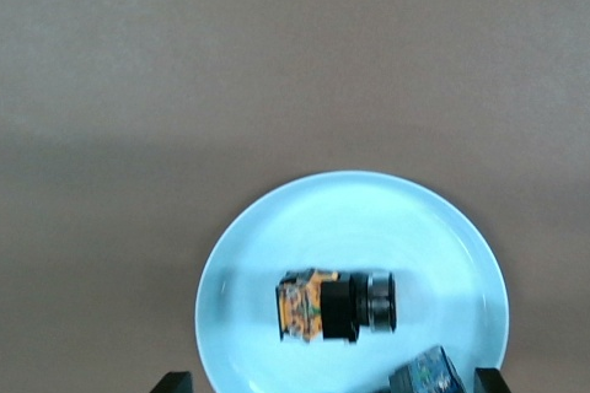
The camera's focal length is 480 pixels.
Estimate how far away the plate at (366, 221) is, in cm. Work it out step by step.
Real size ~ 18.6 cm
Opposite edges: (213, 385), (478, 233)
Size in the image = sqrt((478 - 213)**2 + (385 - 233)**2) = 305 px
Distance from the camera = focal length * real size / size in the image = 480 * 18.6 / 305 = 29.3 cm
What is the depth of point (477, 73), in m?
0.278
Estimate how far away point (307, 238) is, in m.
0.290
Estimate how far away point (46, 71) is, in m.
0.276
